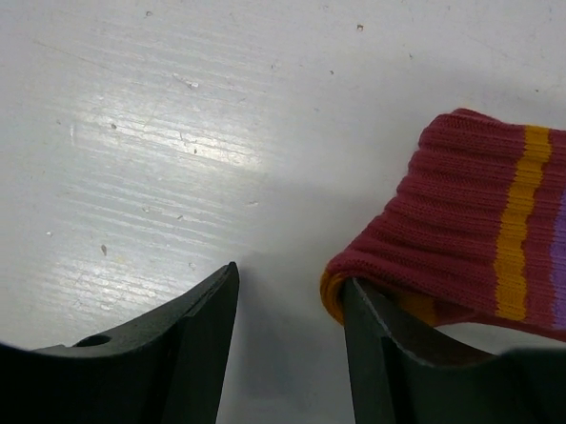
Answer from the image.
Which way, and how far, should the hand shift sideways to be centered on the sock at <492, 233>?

Right 75 mm.

